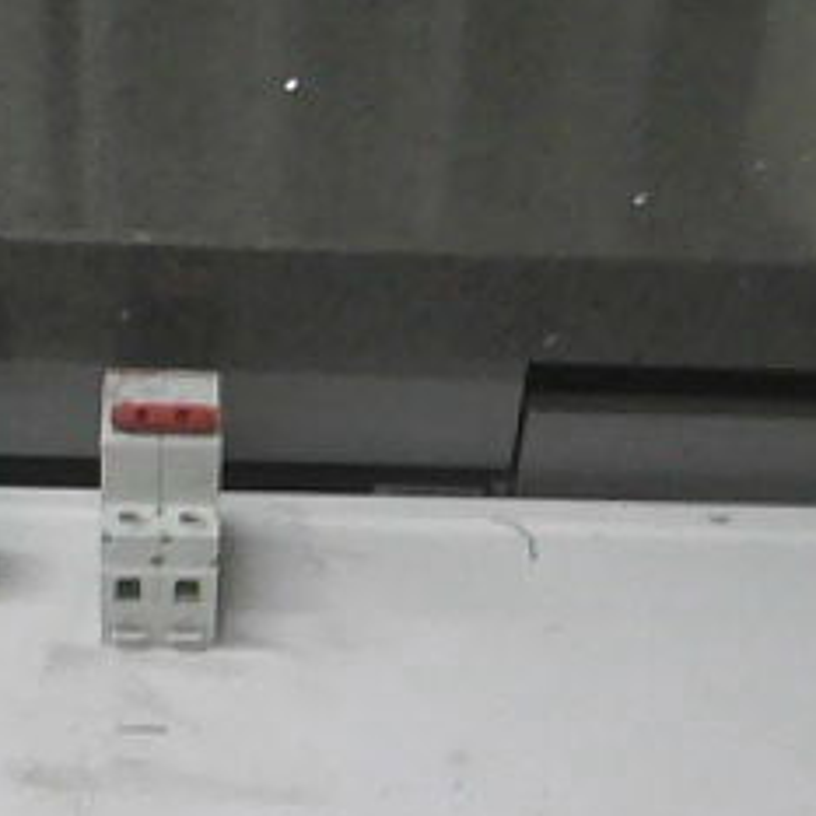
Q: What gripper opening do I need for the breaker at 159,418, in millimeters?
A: Width-wise, the breaker at 159,418 comes in at 33 millimeters.
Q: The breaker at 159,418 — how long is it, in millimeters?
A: A ruler laid along the breaker at 159,418 would read about 81 millimeters.
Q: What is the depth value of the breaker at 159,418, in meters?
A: The depth of the breaker at 159,418 is 0.496 meters.
